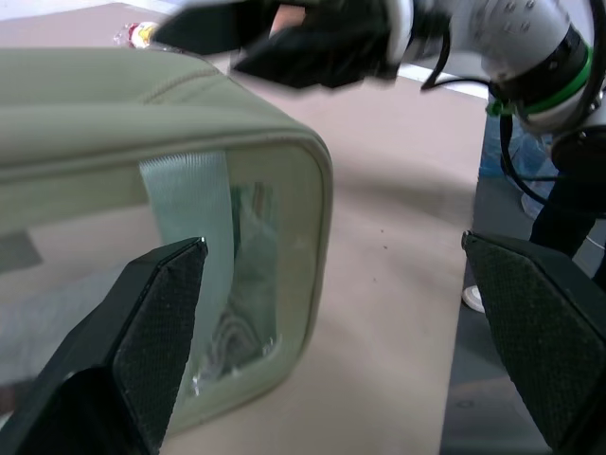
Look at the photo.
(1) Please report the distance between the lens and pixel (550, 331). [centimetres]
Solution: approximately 6.8 cm
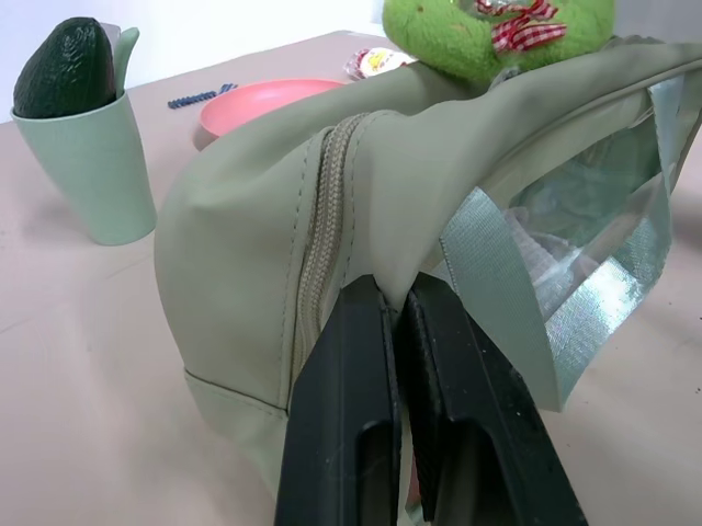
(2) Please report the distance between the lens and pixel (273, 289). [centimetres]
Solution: approximately 11.8 cm
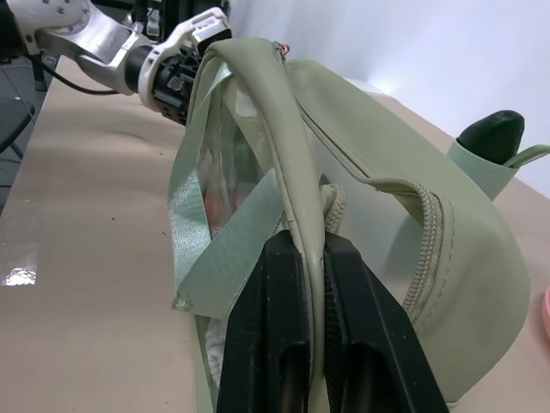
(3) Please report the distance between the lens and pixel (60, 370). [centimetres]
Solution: approximately 17.9 cm
